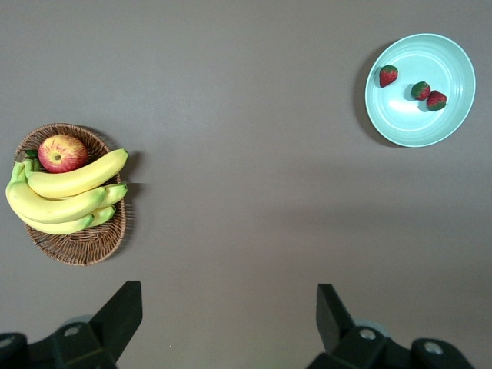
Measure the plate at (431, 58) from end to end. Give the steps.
True span ≈ 19.7 cm
Edges: (420, 34), (420, 146)
Apparent span = 146 - 34 = 112 px
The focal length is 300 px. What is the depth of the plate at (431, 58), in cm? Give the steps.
Depth = focal length * true span / apparent span = 300 * 19.7 / 112 = 52.8 cm
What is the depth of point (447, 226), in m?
0.603
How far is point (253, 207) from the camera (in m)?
0.600
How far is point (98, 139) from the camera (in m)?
0.545
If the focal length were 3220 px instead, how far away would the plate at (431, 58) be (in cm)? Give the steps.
Depth = focal length * true span / apparent span = 3220 * 19.7 / 112 = 566.4 cm
